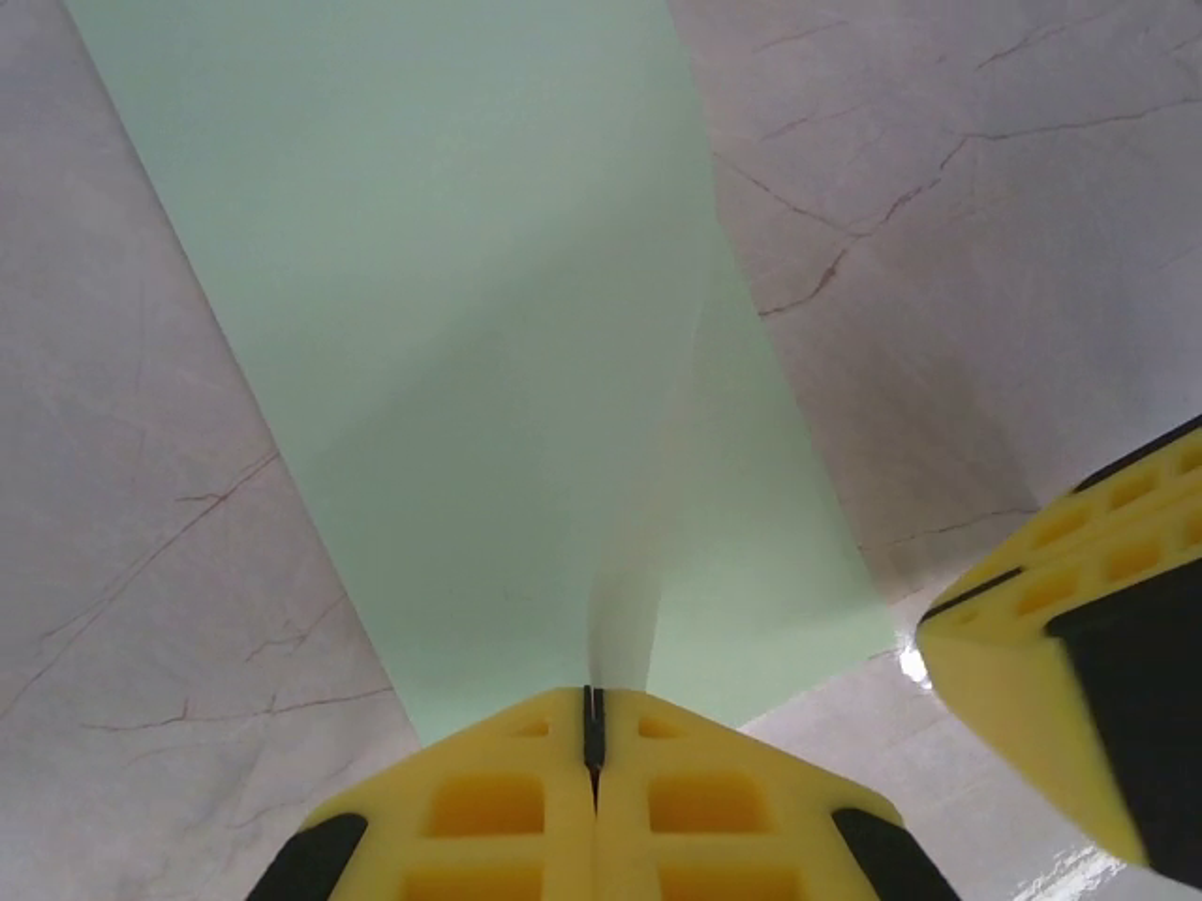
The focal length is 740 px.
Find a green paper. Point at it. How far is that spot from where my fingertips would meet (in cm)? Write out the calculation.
Where the fingertips would meet: at (596, 731), depth ≈ 9.3 cm
Green paper: at (440, 207), depth ≈ 13.9 cm
Ahead = object depth - fingertip depth = 13.9 - 9.3 = 4.6 cm
Right of the fingertips ≈ -2.9 cm
Down from the fingertips ≈ -8.2 cm
Distance = √(ahead² + right² + down²) = √(4.6² + (-2.9)² + (-8.2)²) = 9.8 cm
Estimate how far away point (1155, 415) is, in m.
0.167
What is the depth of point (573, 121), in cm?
14.4
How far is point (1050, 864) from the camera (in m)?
0.161
